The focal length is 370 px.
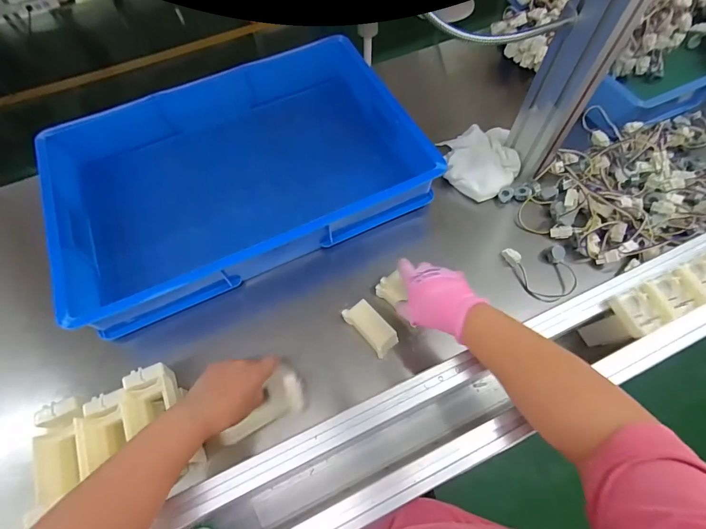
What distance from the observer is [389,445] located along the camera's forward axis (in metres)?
0.512

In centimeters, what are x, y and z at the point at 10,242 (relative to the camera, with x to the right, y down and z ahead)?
(-90.1, -5.7, 98.1)

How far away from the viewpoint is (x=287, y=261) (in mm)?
627

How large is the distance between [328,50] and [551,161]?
18.97 inches

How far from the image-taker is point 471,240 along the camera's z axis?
751 mm

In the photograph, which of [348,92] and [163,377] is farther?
[348,92]

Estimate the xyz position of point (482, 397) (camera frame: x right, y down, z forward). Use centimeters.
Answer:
(18.0, 18.6, 51.9)

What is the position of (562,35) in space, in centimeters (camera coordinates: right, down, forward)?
(29.1, -31.9, 52.0)

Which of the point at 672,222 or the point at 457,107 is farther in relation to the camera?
the point at 457,107

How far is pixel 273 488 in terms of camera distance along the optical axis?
473 mm

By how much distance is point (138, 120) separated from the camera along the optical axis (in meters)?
0.721

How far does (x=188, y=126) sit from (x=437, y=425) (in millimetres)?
710

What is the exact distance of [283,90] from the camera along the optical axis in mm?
758

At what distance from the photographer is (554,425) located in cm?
34.1

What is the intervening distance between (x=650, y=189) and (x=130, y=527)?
867mm

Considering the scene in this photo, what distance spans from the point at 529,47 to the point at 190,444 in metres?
0.885

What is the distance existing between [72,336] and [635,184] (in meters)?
1.554

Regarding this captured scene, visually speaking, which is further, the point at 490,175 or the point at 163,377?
the point at 490,175

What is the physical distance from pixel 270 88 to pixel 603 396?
2.420ft

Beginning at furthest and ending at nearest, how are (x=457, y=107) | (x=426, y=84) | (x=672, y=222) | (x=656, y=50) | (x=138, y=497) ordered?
(x=426, y=84) → (x=457, y=107) → (x=656, y=50) → (x=672, y=222) → (x=138, y=497)

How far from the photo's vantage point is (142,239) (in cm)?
66.5

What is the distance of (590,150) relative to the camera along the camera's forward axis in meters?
0.712

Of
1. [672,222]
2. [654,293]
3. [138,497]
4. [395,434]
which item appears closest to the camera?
[138,497]
